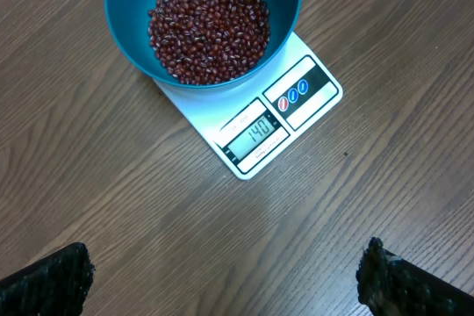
In which lateral direction, left or right, does the scale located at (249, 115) sit relative to the gripper?
Options: right | left
Answer: right
Right or left: which way to slide the gripper toward the bean-filled blue bowl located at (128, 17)?
Options: right | left
Answer: left
How far forward of the tool tip is the scale, along the tool axis?
Options: 2.9cm | 5.8cm | 11.6cm | 23.0cm
Answer: 23.0cm
Along the gripper's forward direction, how far do the fingertips have left to the bean-filled blue bowl?
Options: 33.9cm | 22.8cm
Answer: 22.8cm
Given the gripper's current pointing direction, how far ahead of the fingertips is the display?
Options: 7.8cm | 15.8cm | 11.1cm | 22.5cm
Answer: 22.5cm
